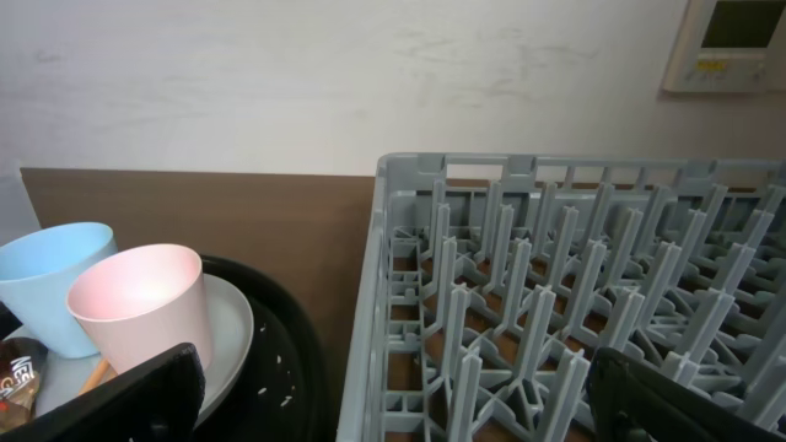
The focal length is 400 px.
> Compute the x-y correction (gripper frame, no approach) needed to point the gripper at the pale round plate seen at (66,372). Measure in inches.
left by 9.3; down by 5.9
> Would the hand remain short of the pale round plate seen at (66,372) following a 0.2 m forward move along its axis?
no
